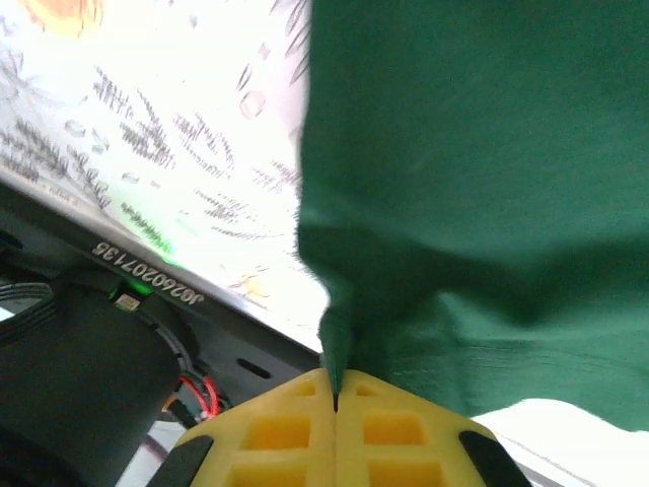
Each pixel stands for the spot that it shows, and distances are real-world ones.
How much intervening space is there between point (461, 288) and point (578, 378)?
0.05 metres

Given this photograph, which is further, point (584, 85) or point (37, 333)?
point (37, 333)

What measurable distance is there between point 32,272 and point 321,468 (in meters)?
0.17

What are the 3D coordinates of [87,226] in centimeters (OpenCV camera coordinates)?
(-9.3, -0.7, 15.2)

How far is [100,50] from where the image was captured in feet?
0.35

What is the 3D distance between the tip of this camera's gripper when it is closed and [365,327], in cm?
3.2

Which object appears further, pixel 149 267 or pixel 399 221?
pixel 149 267

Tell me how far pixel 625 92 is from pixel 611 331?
2.61 inches

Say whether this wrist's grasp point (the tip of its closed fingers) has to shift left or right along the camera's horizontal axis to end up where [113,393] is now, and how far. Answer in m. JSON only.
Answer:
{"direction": "left", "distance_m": 0.072}

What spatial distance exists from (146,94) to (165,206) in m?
0.04

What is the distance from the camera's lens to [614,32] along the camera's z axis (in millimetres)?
76

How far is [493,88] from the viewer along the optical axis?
0.283 ft

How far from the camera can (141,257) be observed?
0.15 m

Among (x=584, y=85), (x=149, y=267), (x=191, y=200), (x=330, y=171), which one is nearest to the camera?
(x=584, y=85)

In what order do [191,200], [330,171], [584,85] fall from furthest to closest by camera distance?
[191,200]
[330,171]
[584,85]

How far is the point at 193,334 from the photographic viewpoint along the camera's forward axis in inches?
6.38

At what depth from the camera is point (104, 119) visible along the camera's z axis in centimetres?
12.0

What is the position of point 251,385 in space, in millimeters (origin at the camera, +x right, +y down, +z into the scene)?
(-34, 63, 177)

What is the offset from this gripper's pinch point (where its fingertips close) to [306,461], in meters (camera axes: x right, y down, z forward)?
(-0.005, -0.003, -0.036)

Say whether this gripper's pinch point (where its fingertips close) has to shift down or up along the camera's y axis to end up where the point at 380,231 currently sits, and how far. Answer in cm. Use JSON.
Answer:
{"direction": "up", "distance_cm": 3.8}

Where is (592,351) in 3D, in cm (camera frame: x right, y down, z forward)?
(8.1, 3.3, 11.9)

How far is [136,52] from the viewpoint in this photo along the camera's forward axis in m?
0.10

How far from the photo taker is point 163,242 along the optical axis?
0.478 ft

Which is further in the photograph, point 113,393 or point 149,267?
point 149,267

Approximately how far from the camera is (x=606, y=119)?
0.09m

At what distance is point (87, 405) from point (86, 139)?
0.08 metres

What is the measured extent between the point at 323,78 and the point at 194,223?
69 millimetres
